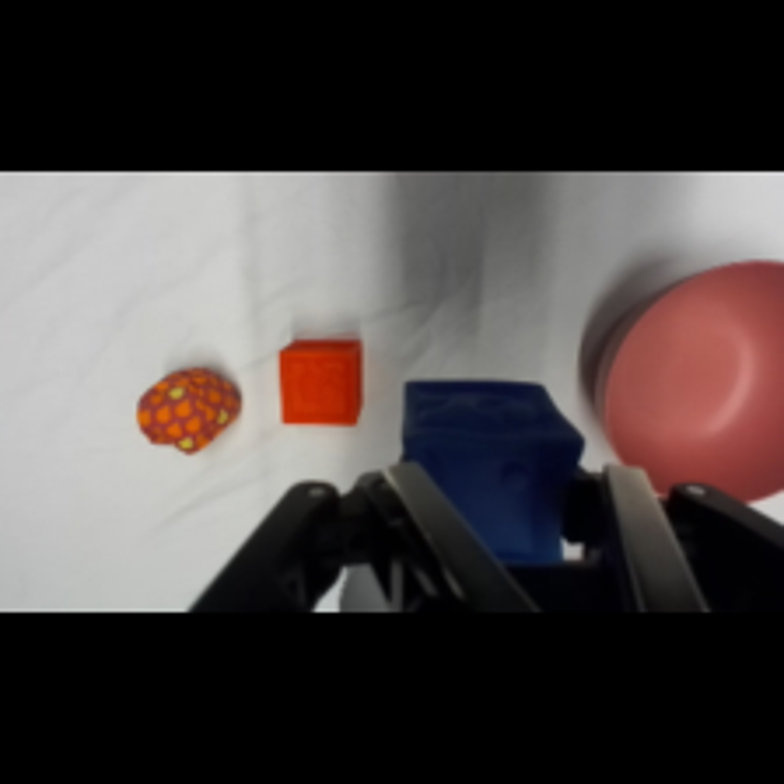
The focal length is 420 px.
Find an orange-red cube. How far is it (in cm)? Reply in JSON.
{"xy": [323, 379], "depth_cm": 31.0}
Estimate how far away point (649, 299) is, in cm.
30.2
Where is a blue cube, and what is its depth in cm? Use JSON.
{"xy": [495, 470], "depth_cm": 12.6}
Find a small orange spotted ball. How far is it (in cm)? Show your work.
Pixel: (190, 411)
Endpoints: (153, 443), (219, 376)
Span in pixels = sqrt((219 - 153)**2 + (443 - 376)**2) = 94 px
Real span ~ 6.9 cm
Depth = focal length * real span / span in pixels = 420 * 6.9 / 94 = 30.8 cm
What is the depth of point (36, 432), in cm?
37.9
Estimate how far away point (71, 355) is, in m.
0.361
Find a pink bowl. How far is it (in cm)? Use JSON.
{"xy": [701, 372], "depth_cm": 34.7}
